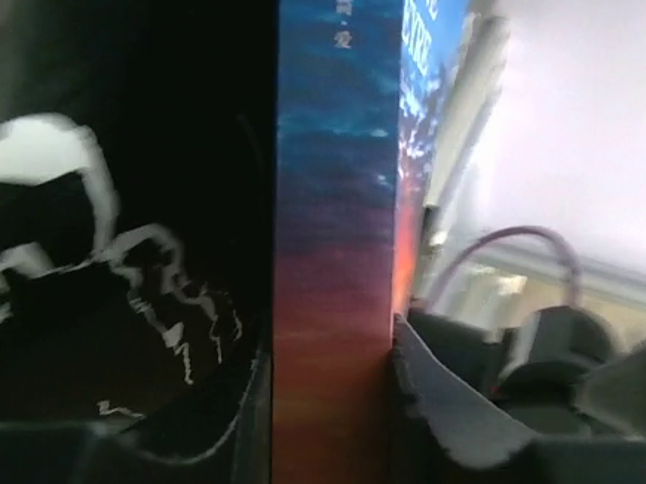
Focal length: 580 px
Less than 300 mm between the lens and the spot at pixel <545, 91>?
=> no
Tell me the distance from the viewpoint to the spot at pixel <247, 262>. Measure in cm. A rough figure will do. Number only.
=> 19
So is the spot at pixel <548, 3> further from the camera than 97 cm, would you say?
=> no
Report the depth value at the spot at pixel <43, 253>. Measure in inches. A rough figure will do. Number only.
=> 4
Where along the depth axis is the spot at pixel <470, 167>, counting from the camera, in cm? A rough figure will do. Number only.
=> 51
